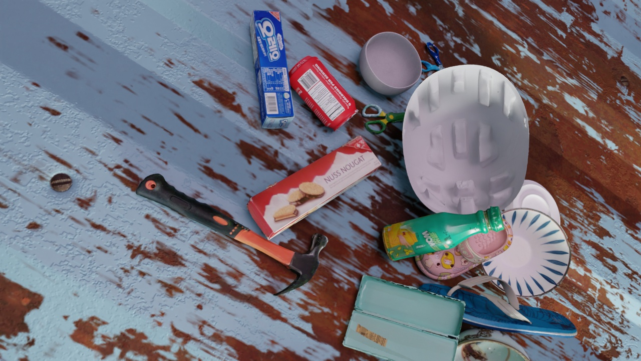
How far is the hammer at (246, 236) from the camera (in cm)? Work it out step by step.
Edges: (136, 192), (319, 260)
Physical span parallel to the image plane ≈ 33.5 cm
Span in the image = sqrt((319 - 136)^2 + (260 - 192)^2) = 195 px
Focal length ≈ 460 px
Distance from the camera = focal length * physical span / span in the image = 460 * 33.5 / 195 = 79.0 cm
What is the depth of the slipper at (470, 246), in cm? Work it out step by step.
Edges: (421, 271), (512, 231)
Physical span parallel to the image plane ≈ 19.0 cm
Span in the image = sqrt((512 - 421)^2 + (271 - 231)^2) = 99 px
Distance from the camera = focal length * physical span / span in the image = 460 * 19.0 / 99 = 88.3 cm
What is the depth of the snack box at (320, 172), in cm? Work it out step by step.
Edges: (255, 222), (370, 148)
Physical span parallel to the image plane ≈ 25.0 cm
Span in the image = sqrt((370 - 255)^2 + (222 - 148)^2) = 137 px
Distance from the camera = focal length * physical span / span in the image = 460 * 25.0 / 137 = 83.9 cm
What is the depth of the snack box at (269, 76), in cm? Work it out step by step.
Edges: (264, 10), (278, 128)
Physical span parallel to the image plane ≈ 22.8 cm
Span in the image = sqrt((278 - 264)^2 + (128 - 10)^2) = 119 px
Distance from the camera = focal length * physical span / span in the image = 460 * 22.8 / 119 = 88.1 cm
